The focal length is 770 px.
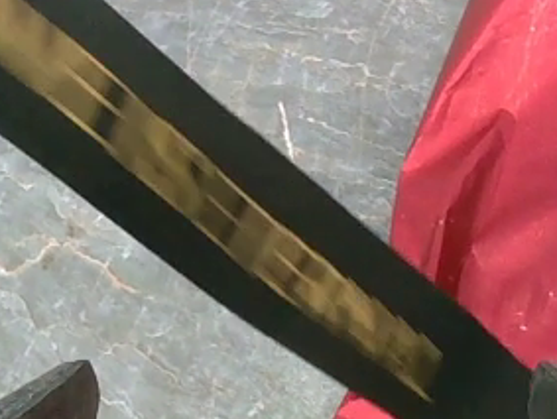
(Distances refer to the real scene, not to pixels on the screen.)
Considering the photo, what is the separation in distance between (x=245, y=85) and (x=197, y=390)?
0.651ft

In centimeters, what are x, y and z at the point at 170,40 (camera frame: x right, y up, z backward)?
(-7.4, 11.6, -54.6)

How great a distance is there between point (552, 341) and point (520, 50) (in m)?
0.150

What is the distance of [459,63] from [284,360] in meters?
0.186

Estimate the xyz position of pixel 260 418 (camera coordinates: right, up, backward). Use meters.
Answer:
(-0.010, -0.115, -0.418)

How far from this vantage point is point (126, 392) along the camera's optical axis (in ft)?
1.486

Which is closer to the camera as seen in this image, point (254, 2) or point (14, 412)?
point (14, 412)

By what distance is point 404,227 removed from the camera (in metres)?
0.402

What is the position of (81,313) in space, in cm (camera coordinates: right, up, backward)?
(-12.3, -6.6, -48.6)

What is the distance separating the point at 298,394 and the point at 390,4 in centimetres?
24.9

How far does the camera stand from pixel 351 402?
1.204 feet

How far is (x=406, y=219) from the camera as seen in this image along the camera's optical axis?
1.324 ft

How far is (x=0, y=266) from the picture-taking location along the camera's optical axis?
524mm

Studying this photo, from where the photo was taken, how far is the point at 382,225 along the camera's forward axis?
0.435m

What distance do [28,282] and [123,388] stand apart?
0.353ft

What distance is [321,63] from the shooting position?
19.43 inches

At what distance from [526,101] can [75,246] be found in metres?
0.294

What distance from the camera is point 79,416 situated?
0.462 ft

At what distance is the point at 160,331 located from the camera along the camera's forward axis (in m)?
0.461
